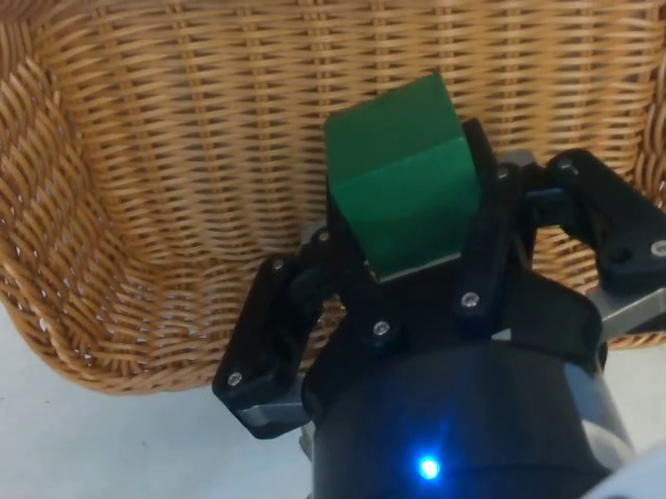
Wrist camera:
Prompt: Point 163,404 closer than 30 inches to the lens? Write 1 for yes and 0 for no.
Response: 1

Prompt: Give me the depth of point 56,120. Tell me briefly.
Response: The z-distance from the camera to point 56,120 is 9.9 inches.

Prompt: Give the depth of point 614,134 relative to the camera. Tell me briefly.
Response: In this image, the depth of point 614,134 is roughly 10.7 inches.

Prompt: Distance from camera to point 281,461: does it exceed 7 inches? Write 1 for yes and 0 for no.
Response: 1

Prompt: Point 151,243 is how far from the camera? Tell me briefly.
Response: Point 151,243 appears at a camera distance of 11.8 inches.

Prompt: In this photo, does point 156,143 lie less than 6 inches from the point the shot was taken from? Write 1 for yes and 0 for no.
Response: 0

